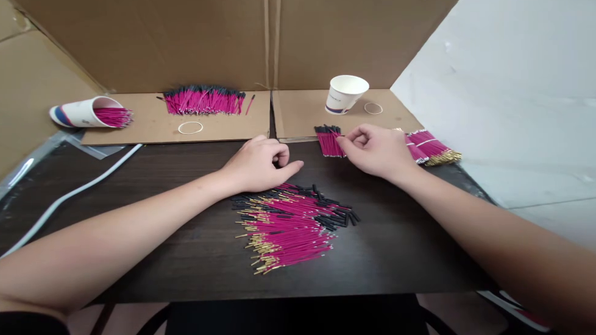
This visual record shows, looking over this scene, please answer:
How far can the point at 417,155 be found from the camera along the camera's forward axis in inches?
14.40

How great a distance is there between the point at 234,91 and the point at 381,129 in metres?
0.335

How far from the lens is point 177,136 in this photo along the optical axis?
35.2 cm

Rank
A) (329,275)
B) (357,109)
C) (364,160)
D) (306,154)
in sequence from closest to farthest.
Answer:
1. (329,275)
2. (364,160)
3. (306,154)
4. (357,109)

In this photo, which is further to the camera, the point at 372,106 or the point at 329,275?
the point at 372,106

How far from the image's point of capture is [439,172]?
401mm

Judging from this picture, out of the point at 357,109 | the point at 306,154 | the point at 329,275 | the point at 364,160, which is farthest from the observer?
the point at 357,109

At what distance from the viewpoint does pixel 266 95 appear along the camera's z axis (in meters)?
0.445

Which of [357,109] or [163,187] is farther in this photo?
[357,109]

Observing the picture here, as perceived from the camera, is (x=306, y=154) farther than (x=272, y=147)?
Yes

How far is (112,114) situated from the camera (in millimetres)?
337

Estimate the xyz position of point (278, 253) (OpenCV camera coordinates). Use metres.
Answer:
(-0.027, 0.149, 0.269)

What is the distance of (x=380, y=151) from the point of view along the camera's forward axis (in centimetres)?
30.3

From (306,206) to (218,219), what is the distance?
0.136m

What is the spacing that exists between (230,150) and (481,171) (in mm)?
449

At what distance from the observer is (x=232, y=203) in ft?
0.990

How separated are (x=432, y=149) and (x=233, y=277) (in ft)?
1.352

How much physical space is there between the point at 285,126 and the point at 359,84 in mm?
180

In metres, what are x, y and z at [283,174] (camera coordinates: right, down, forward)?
(-0.023, 0.013, 0.297)

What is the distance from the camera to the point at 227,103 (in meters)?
0.405

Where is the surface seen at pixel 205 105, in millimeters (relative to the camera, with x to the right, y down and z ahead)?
(-197, -175, 381)

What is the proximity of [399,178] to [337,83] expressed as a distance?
253 millimetres

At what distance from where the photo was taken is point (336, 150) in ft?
1.272
